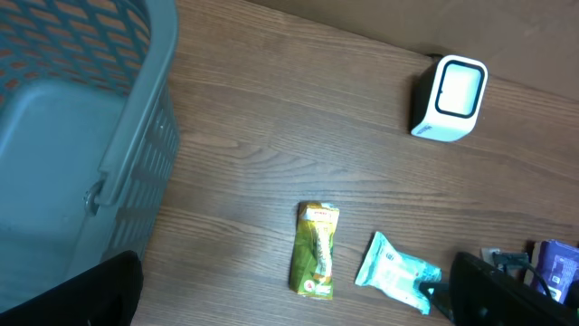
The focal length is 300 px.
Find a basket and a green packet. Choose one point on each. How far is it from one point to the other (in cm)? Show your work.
Basket: at (89, 132), depth ≈ 42.8 cm
Green packet: at (393, 272), depth ≈ 45.8 cm
Gap across the image ≈ 50.4 cm
Depth gap = 45.8 - 42.8 = 3.0 cm
Distance = √(gap across the image² + depth gap²) = √(50.4² + 3.0²) = 50.5 cm
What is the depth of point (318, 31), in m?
0.529
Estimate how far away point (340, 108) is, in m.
0.510
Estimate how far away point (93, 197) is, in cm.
17.4
